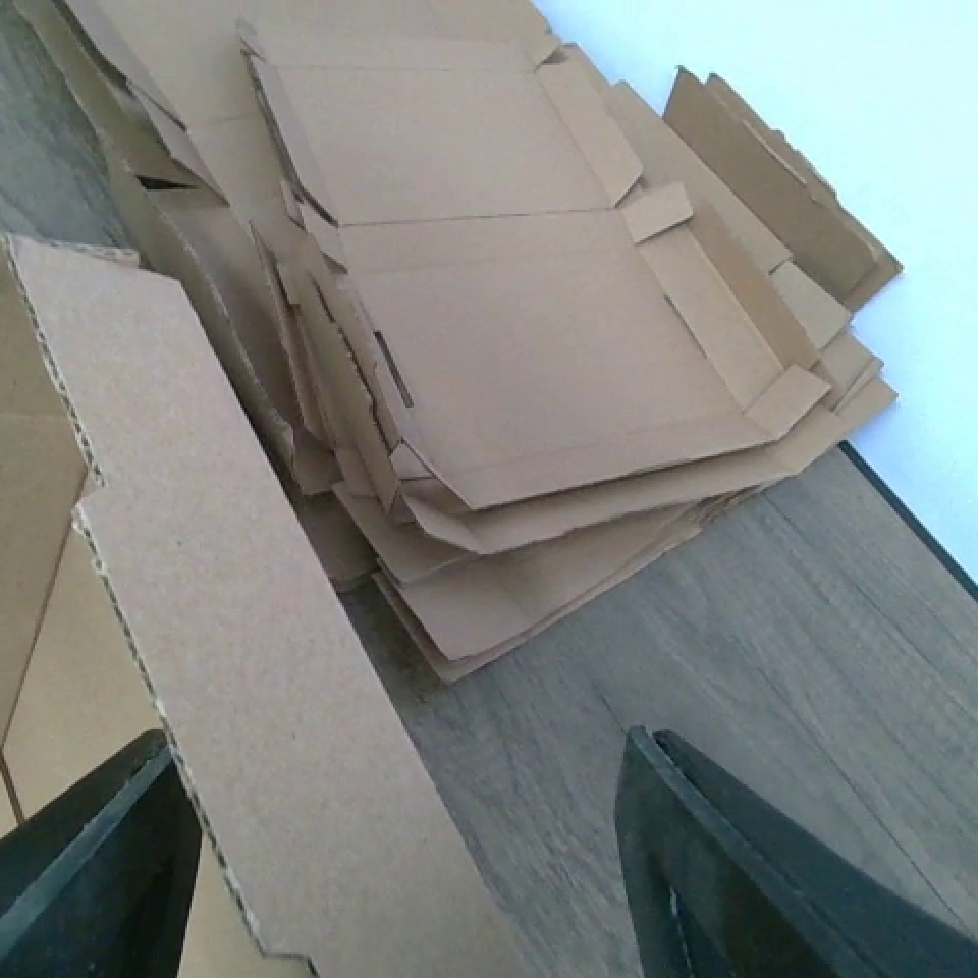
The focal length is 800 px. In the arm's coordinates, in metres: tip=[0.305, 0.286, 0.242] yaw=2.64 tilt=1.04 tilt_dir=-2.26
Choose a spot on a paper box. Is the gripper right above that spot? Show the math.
Paper box: pixel (45, 569)
Going straight down, the gripper lands at: (410, 775)
Offset right in the picture ≈ -0.061 m
Offset up in the picture ≈ 0.061 m
Picture right, in the arm's axes = (cos(yaw), sin(yaw)) = (cos(2.64), sin(2.64)) = (-0.877, 0.481)
Picture up, in the arm's axes = (-sin(yaw), cos(yaw)) = (-0.481, -0.877)
Move = offset right · picture right + offset up · picture up = -0.061 · (-0.877, 0.481) + 0.061 · (-0.481, -0.877) = (0.024, -0.083) m
Target = tip + move = (0.305, 0.286) + (0.024, -0.083) = (0.329, 0.203) m
Length of the move = √(0.024² + (-0.083)²) = 0.086 m
Lined up (within 0.02 m)? 0.086 ≥ 0.02, so no
